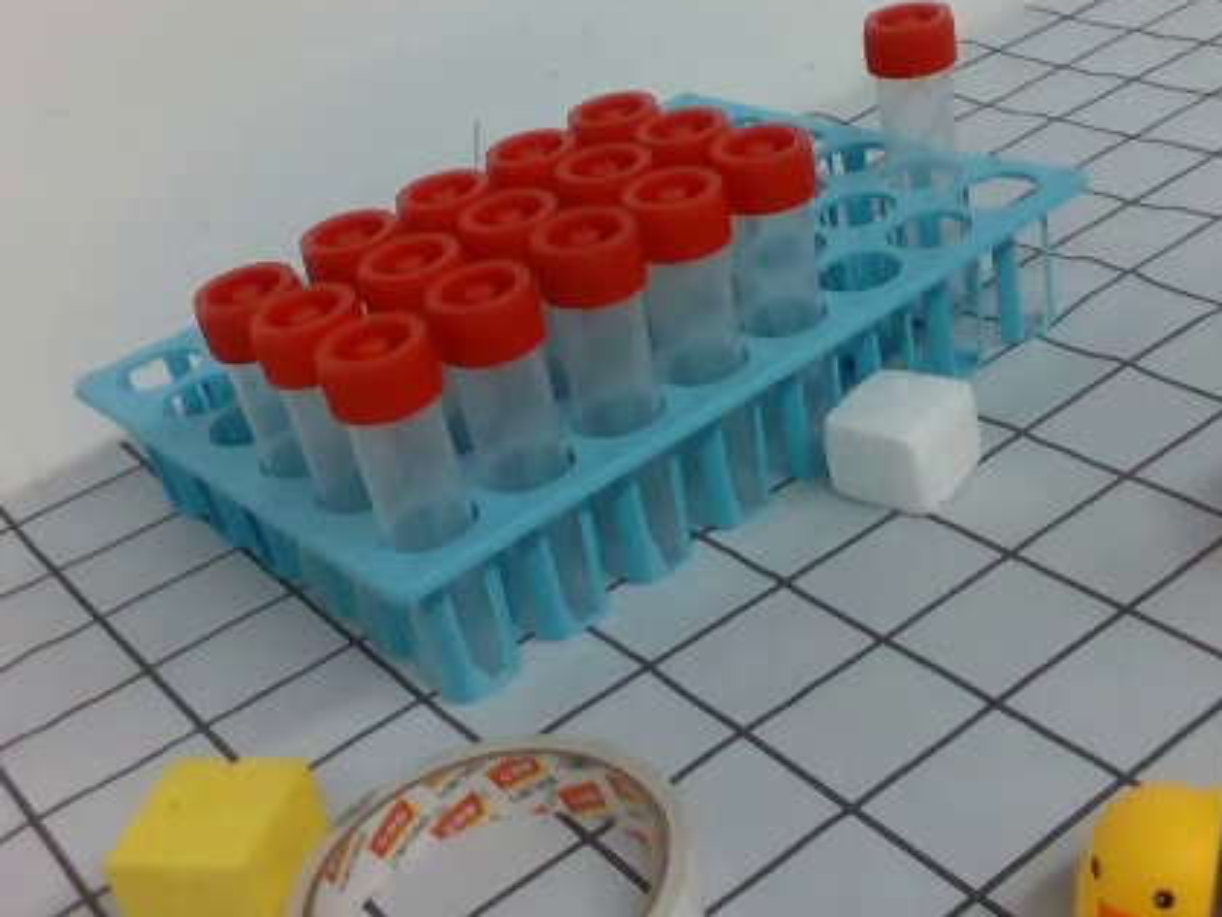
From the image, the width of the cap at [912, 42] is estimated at 0.03 m.
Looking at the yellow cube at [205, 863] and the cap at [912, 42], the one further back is the cap.
